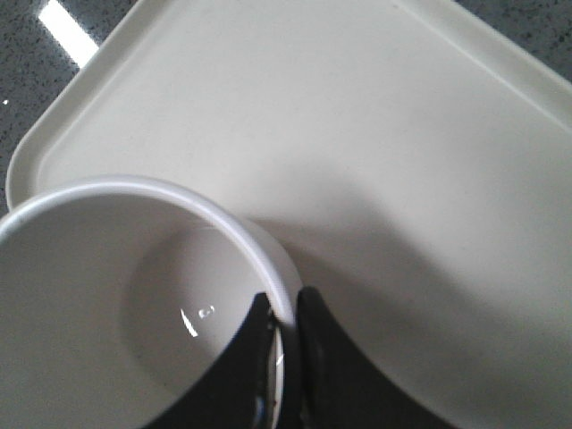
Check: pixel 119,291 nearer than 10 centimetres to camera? Nope
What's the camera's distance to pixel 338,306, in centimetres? Looks like 18.8 centimetres.
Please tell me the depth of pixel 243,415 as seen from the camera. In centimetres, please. I'd say 6.3 centimetres.
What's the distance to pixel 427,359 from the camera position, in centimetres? Close to 17.3 centimetres.
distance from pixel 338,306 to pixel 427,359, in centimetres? Around 4.0 centimetres.
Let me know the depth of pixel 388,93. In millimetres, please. I'd say 194 millimetres.
